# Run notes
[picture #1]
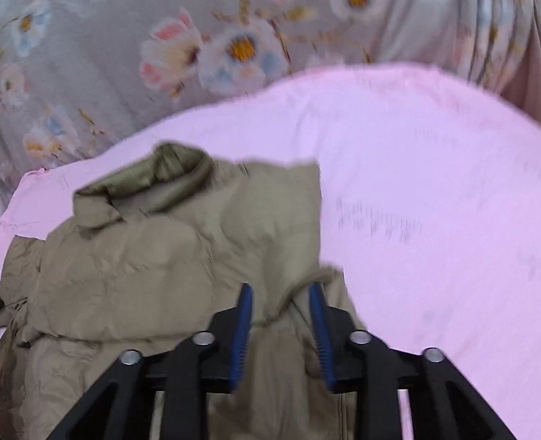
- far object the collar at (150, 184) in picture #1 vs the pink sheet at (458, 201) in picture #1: The collar.
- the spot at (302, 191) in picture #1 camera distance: 8.9 in.
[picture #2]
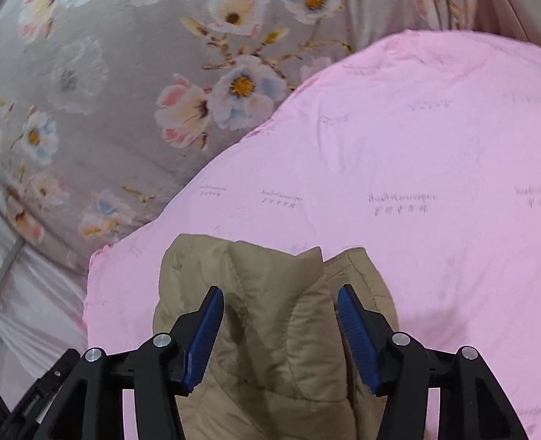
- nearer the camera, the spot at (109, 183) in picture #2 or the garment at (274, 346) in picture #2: The garment at (274, 346) in picture #2.
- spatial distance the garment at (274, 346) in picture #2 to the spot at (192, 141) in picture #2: 26.0 in.
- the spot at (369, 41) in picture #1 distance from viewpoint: 18.4 in.
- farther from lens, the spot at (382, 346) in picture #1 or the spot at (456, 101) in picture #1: The spot at (456, 101) in picture #1.
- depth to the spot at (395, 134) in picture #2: 14.1 in.
